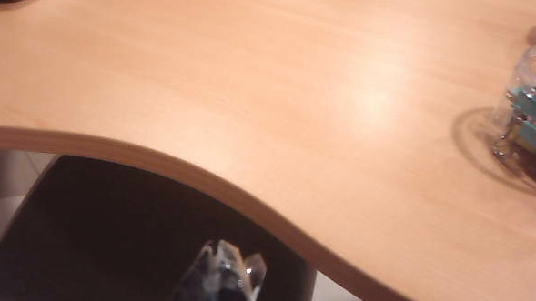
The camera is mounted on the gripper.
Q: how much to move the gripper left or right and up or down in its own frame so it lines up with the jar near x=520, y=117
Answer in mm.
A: 200 millimeters right, 78 millimeters down
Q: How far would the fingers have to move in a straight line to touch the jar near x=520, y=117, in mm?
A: 288 millimeters
